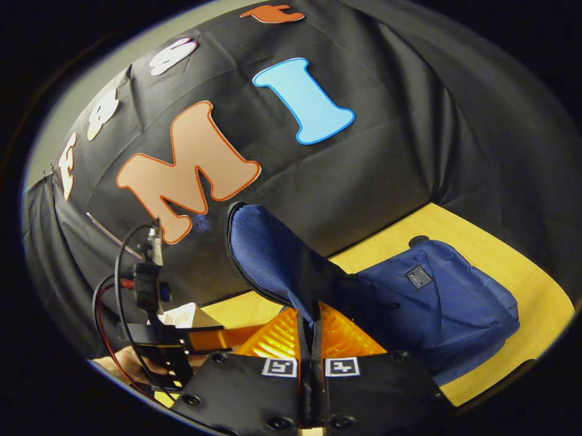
Can you see whether pixel (322, 77) or pixel (443, 337) is farther from the camera?
Pixel (322, 77)
